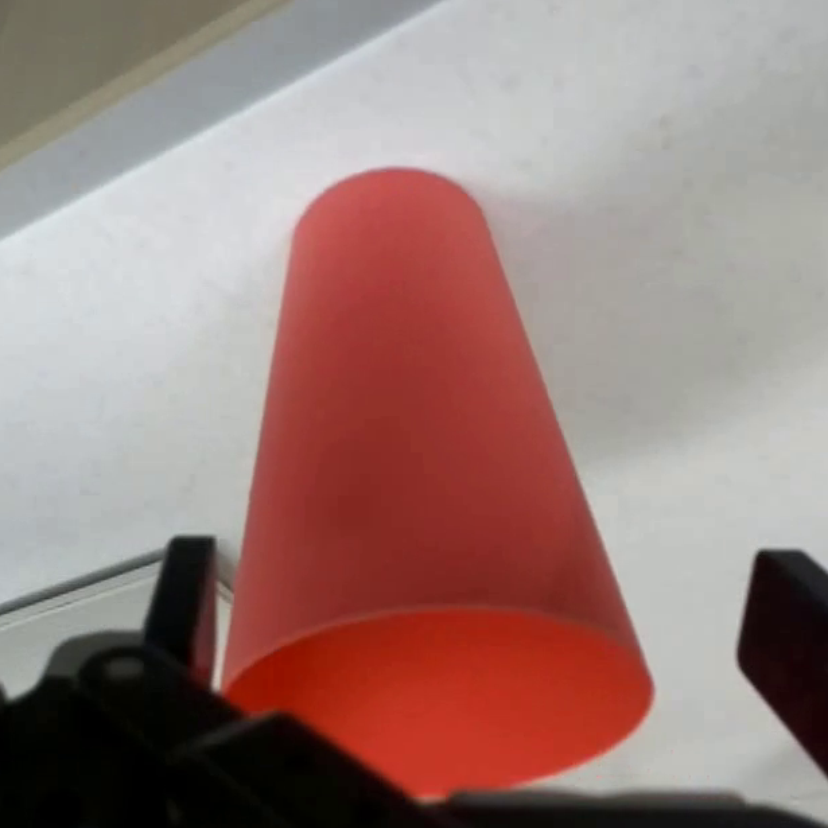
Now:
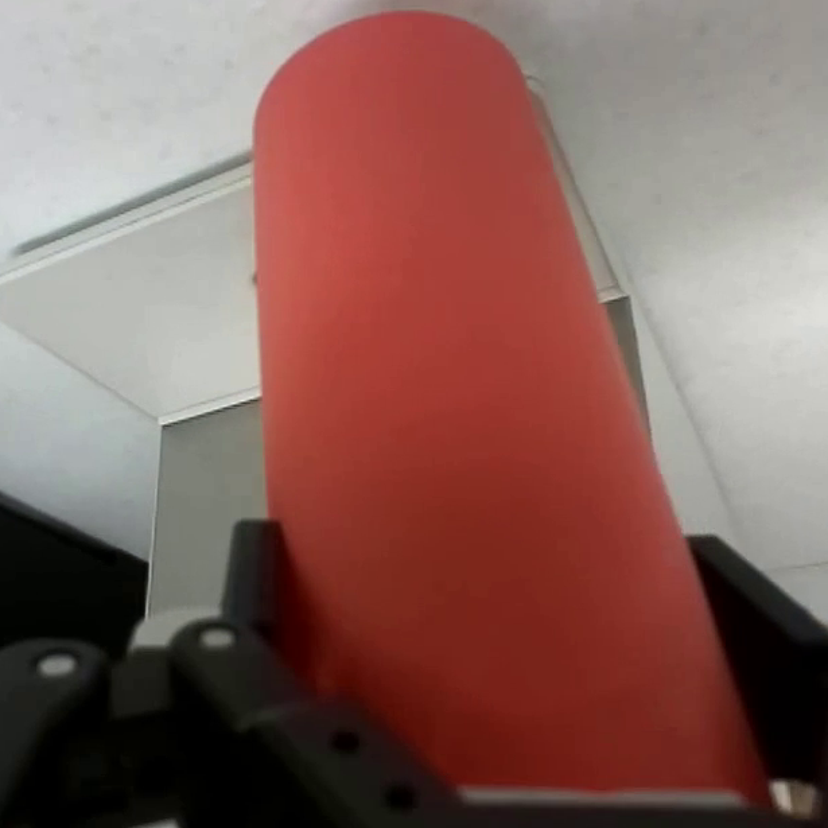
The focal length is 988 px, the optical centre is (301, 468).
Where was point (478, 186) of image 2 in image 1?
hidden
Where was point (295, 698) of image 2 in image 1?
on the gripper
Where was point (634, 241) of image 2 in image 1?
hidden
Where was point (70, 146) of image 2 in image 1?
out of view
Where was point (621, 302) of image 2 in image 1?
hidden
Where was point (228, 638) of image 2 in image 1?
on the gripper
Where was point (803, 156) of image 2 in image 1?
hidden
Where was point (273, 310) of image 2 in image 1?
hidden
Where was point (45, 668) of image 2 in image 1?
on the gripper
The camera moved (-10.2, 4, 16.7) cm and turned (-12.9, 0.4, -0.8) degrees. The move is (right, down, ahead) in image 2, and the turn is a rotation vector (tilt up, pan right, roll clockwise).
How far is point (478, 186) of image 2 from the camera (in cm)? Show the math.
Same point in image 1: hidden, so can't triangulate
Depth ≈ 18.5 cm
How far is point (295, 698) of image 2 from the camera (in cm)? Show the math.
Same point in image 1: it moves with the camera, so can't triangulate
Depth ≈ 10.7 cm
